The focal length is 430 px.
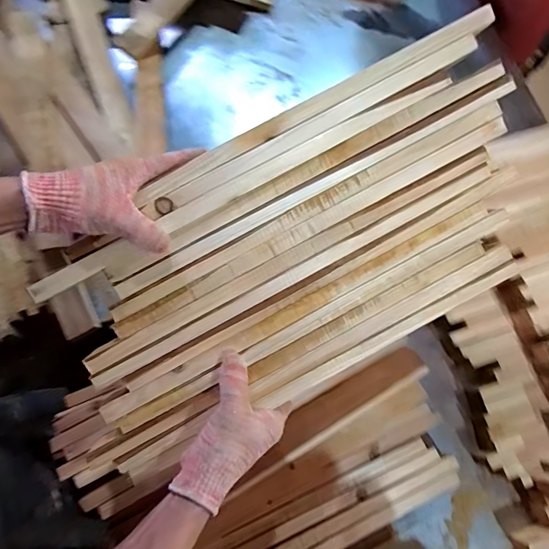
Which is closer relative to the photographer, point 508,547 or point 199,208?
point 199,208

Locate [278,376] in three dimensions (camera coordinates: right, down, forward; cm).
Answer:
(0.4, 11.2, 47.9)

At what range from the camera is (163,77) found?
0.85 m

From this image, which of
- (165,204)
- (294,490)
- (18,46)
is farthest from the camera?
(18,46)

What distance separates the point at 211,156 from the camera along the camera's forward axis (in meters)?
0.45

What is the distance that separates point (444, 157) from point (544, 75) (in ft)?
6.09

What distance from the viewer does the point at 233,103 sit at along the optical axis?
865 mm

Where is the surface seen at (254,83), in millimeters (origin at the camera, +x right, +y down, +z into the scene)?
(-41, -385, 871)

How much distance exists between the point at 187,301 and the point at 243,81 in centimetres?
58.1

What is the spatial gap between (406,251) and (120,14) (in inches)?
30.37

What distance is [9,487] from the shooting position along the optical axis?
48.5 cm

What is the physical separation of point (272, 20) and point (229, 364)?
754mm

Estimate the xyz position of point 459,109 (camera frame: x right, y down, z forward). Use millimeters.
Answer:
(208, -185, 488)

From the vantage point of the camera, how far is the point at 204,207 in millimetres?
456

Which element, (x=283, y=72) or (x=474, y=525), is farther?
(x=283, y=72)

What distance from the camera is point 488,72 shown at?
48.9 cm

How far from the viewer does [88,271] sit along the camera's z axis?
43.9cm

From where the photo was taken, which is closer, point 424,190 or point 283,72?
point 424,190

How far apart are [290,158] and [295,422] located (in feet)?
1.26

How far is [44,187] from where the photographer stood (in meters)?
0.40

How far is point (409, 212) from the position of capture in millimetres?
487

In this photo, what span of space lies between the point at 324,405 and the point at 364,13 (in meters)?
0.81

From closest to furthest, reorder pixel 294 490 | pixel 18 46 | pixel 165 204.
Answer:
pixel 165 204 → pixel 294 490 → pixel 18 46
